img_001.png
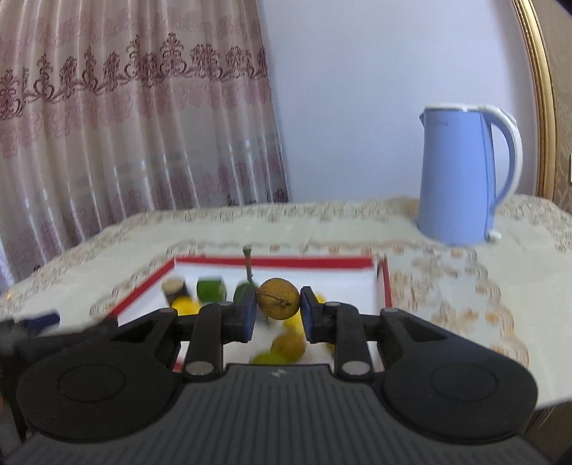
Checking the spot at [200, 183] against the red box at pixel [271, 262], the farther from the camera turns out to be the spot at [200, 183].
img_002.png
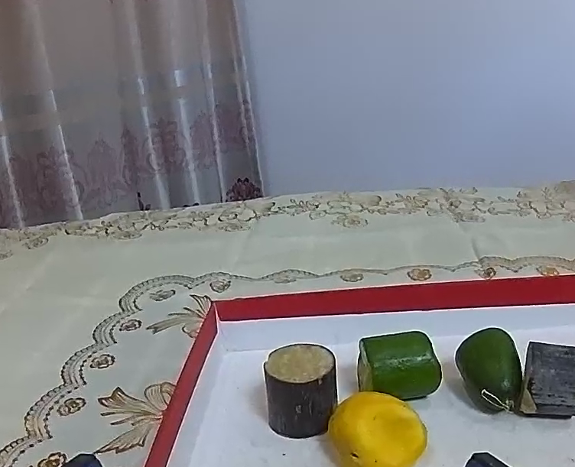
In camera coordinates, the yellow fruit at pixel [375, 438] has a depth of 22.9 cm.
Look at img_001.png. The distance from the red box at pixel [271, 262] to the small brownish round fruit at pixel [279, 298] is 24.1 cm.
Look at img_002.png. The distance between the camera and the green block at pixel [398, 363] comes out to 27.0 cm.
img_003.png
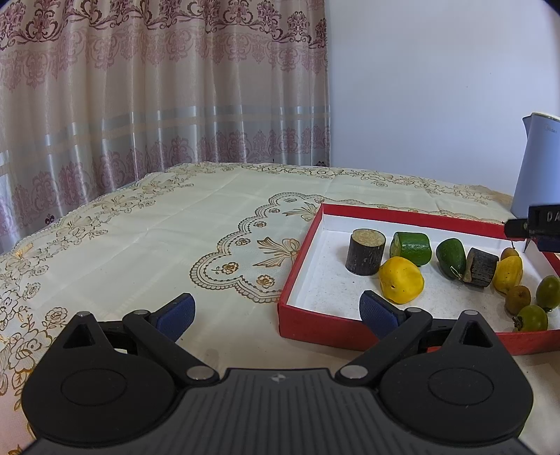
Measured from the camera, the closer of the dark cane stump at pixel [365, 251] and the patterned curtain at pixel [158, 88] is the dark cane stump.
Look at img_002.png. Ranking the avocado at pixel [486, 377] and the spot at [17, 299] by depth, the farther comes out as the spot at [17, 299].
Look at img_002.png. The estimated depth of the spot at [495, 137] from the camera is 122.2 cm.
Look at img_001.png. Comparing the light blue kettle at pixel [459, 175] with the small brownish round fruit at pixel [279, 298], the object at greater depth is the light blue kettle.
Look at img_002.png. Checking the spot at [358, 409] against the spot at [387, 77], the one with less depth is the spot at [358, 409].
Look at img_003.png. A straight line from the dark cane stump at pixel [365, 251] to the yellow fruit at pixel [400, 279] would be 4.4 cm long.
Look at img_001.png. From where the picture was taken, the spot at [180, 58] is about 94.6 cm away.
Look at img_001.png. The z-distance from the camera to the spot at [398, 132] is 105.2 cm.
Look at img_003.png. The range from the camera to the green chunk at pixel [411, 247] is 23.4 cm.
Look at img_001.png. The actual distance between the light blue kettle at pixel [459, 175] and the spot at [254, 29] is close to 137.1 cm.
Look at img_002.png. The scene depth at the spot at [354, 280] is 44.3 cm.
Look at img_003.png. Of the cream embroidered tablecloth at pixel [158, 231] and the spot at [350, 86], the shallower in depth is the cream embroidered tablecloth at pixel [158, 231].
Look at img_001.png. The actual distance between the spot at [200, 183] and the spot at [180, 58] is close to 59.0 cm.
